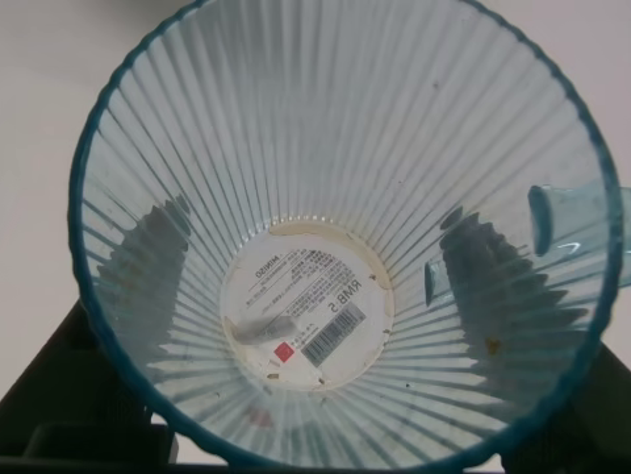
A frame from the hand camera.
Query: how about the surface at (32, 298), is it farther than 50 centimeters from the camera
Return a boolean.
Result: False
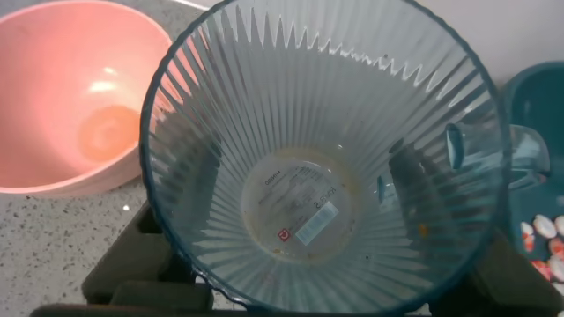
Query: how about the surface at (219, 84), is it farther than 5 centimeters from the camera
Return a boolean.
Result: True
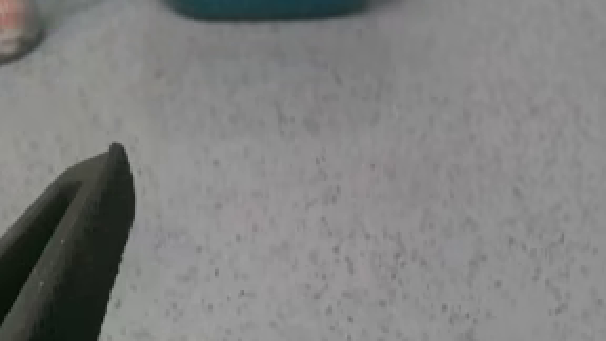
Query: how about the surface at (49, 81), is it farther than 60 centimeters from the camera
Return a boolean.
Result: False
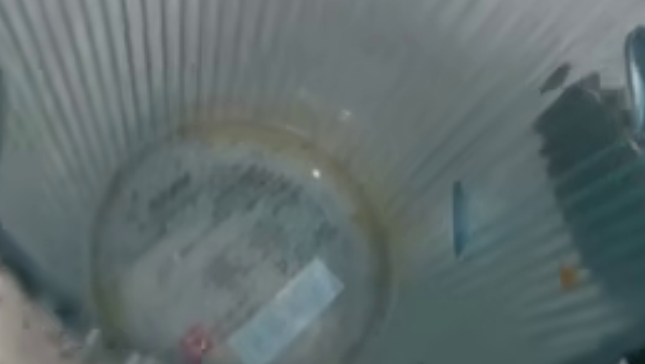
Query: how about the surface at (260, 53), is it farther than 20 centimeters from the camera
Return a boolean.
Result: False
